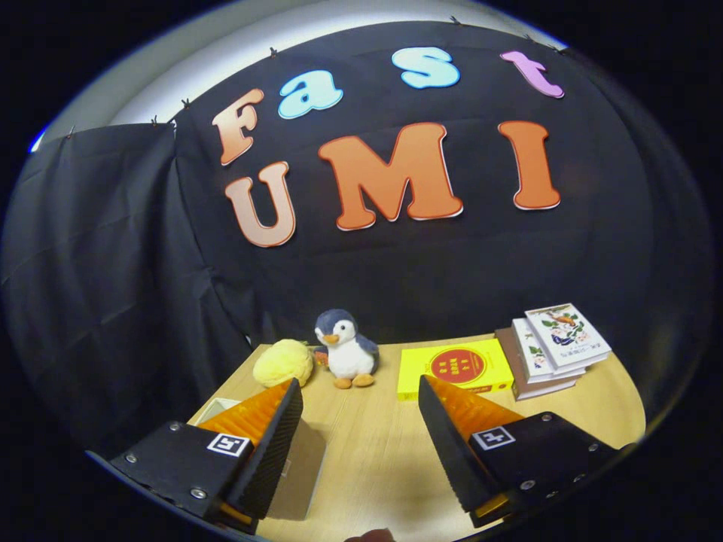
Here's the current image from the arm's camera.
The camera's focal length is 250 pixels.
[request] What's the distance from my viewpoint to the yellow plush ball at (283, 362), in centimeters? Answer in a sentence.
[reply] The range from the camera to the yellow plush ball at (283, 362) is 54.6 centimeters.
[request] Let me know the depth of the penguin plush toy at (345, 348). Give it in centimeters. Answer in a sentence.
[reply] From where the picture was taken, the penguin plush toy at (345, 348) is about 55.1 centimeters away.
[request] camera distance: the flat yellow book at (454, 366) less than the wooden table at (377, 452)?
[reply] Nope
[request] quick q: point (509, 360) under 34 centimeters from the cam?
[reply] Nope
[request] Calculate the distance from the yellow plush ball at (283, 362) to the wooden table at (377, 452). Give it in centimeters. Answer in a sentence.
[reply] From the yellow plush ball at (283, 362) to the wooden table at (377, 452) it is 33.2 centimeters.
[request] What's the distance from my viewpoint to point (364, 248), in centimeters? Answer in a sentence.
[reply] Point (364, 248) sits 71.9 centimeters from the camera.
